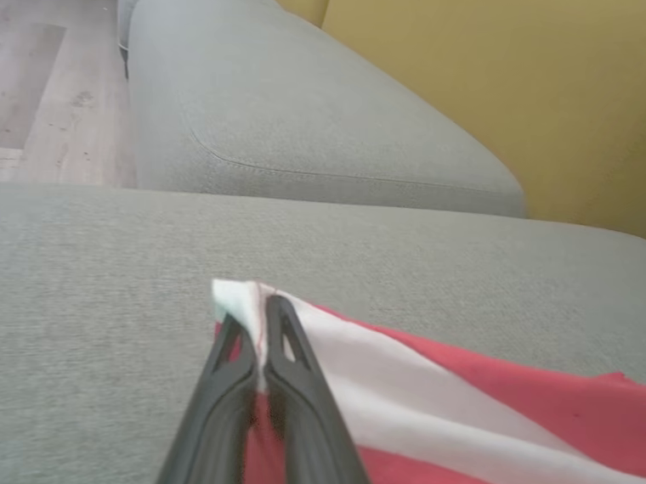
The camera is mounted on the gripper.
What depth does the camera see the yellow backrest located at <566, 79> at in cm? Use a full sentence.
Answer: The range from the camera to the yellow backrest located at <566, 79> is 73.4 cm.
Ranking point <539, 177> and point <223, 190> by distance from the camera, which comes out farther? Use a full sentence.
Answer: Out of point <539, 177> and point <223, 190>, the one further from the camera is point <539, 177>.
the camera and point <407, 84> less than 40 cm apart?
Answer: no
Estimate the real-world distance between the yellow backrest located at <566, 79> and point <539, 177>. (Unit: cm) Use a full sentence.
Answer: The direct distance between the yellow backrest located at <566, 79> and point <539, 177> works out to 15.6 cm.
